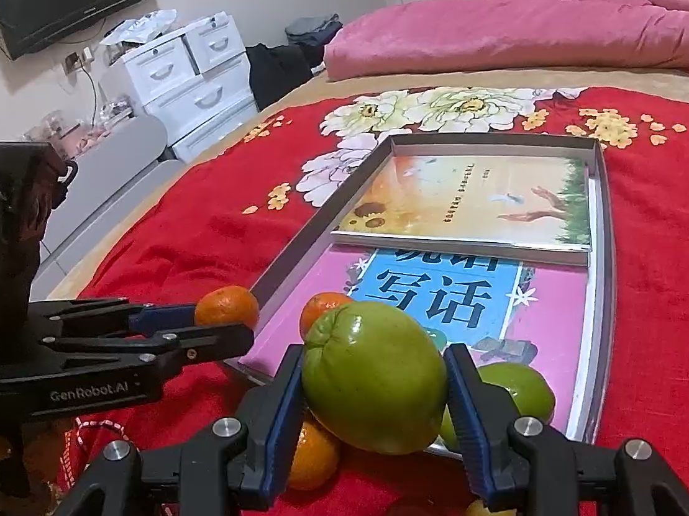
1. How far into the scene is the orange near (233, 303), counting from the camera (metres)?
0.195m.
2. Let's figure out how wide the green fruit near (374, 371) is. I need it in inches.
1.5in.
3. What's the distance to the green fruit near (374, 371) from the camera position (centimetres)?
9.0cm.
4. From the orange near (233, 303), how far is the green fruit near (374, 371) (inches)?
5.2in.
